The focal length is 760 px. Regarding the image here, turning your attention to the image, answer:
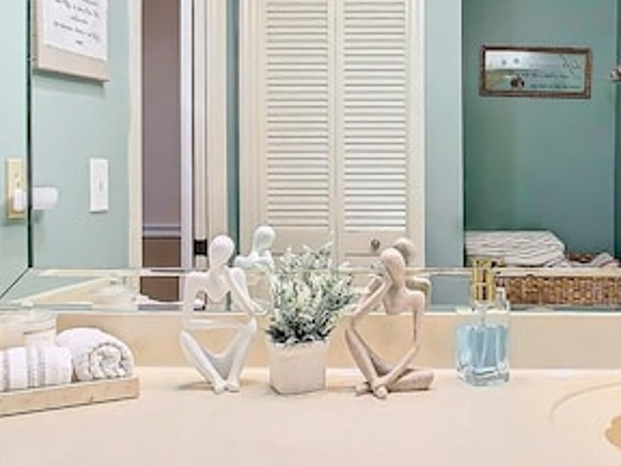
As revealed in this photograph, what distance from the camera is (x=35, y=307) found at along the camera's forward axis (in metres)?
1.55

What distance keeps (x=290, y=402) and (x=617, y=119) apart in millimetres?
792

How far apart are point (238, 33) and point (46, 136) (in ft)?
1.38

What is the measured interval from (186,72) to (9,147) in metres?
0.35

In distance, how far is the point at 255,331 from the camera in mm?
1387

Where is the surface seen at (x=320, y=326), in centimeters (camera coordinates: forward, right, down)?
(129, 2, 15)

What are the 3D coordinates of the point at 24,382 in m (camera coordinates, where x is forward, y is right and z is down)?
(1.28, -0.43, 0.22)

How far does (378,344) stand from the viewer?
1425 mm

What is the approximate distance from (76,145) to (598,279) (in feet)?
3.44

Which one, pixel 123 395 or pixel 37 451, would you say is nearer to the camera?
pixel 37 451

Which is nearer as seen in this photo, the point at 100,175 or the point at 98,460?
the point at 98,460

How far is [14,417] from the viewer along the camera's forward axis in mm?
1254

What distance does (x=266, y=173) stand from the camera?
1.53 metres

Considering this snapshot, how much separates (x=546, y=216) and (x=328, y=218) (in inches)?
16.7

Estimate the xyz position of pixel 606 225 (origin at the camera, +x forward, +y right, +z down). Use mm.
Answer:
(1404, 571, -13)

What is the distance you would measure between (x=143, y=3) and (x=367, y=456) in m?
1.02

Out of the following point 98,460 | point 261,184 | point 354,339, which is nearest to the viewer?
point 98,460

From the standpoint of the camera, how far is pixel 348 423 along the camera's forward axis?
1.12 meters

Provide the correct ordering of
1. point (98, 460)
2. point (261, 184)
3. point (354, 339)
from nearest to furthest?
point (98, 460) < point (354, 339) < point (261, 184)

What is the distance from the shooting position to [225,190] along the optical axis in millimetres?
1547

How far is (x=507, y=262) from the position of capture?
56.3 inches

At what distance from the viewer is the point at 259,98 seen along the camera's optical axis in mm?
1516

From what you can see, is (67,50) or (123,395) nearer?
(123,395)
